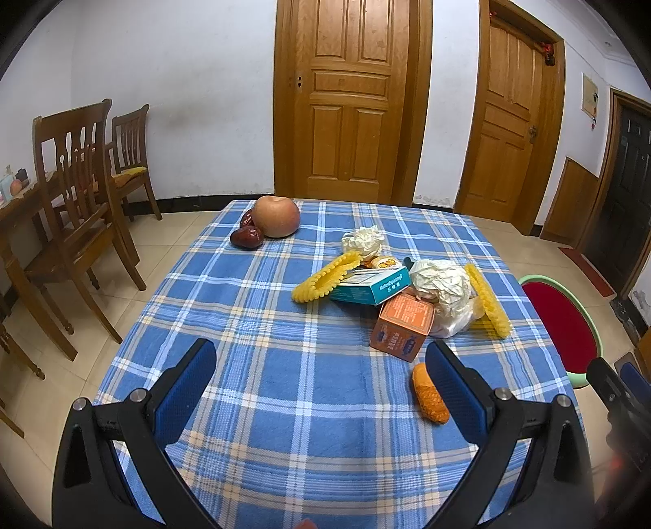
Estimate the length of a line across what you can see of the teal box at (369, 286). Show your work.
Real size ≈ 7.7 cm
Edges: (333, 289), (409, 284)
Apparent size = √((409 − 333)² + (289 − 284)²) = 76 px
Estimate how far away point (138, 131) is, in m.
1.207
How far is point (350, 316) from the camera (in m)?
0.270
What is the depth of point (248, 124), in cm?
136.0
